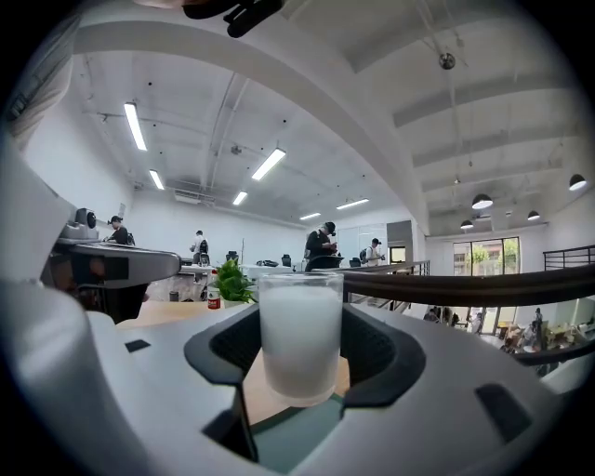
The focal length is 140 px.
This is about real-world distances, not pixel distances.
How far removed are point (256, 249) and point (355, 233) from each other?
4.377 meters

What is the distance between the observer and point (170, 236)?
13.909 ft

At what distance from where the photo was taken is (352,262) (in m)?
5.255

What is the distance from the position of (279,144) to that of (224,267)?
135.86 inches

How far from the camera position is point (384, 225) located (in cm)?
480.2

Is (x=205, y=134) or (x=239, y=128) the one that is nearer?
(x=205, y=134)

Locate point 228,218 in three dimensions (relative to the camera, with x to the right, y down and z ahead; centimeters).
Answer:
(-304.4, -80.3, 556.6)

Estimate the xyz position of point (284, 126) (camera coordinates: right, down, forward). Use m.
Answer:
(-0.337, -2.337, 2.528)

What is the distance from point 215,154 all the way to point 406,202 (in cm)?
469.1

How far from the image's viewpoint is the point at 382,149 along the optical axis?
1282 millimetres

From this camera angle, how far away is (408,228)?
4.204 metres

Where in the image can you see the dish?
[302,434]

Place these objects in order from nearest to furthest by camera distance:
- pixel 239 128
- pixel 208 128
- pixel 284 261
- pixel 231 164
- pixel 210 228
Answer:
1. pixel 208 128
2. pixel 239 128
3. pixel 231 164
4. pixel 210 228
5. pixel 284 261

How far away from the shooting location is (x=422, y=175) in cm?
328.4

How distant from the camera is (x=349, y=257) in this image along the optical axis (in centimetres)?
563.2

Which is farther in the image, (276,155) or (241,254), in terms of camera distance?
(241,254)

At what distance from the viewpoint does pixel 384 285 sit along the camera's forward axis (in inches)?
16.25

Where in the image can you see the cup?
[299, 336]

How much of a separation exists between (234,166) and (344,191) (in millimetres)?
4075
